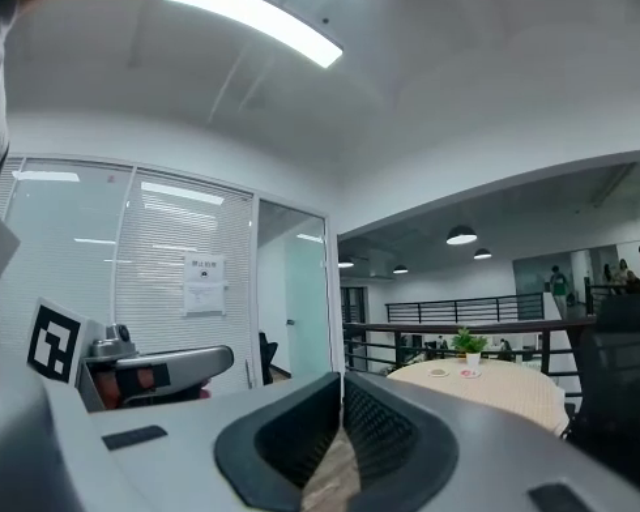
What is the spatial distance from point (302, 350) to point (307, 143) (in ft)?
9.401

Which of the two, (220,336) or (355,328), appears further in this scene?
(355,328)

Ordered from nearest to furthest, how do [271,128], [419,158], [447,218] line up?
1. [419,158]
2. [271,128]
3. [447,218]

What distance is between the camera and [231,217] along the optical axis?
1.767m

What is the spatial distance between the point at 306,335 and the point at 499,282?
6344mm

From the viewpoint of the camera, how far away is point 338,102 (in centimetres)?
222.6

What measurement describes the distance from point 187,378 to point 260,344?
6.191ft

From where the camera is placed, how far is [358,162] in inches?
98.11

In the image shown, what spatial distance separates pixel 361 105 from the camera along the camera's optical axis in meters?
2.220

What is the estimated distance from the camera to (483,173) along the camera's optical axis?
1.301 metres

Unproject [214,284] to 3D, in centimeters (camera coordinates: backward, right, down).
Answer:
(-154.3, -87.2, 21.5)

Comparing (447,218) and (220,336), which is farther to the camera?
(447,218)

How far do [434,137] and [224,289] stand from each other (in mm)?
2452

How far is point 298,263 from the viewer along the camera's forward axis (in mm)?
2824

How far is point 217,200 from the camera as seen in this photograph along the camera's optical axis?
1.711 metres

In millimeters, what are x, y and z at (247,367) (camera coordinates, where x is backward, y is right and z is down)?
(-1482, -636, 927)

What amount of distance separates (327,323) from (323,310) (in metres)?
0.168

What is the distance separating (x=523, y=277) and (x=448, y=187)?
5.859 meters

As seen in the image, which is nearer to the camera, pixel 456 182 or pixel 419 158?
pixel 456 182

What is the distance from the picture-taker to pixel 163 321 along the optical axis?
4.062 ft

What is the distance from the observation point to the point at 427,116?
174.6 centimetres

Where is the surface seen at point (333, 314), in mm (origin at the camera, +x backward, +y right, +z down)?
(-2241, 156, 681)

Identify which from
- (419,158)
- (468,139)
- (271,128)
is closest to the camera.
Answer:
(468,139)
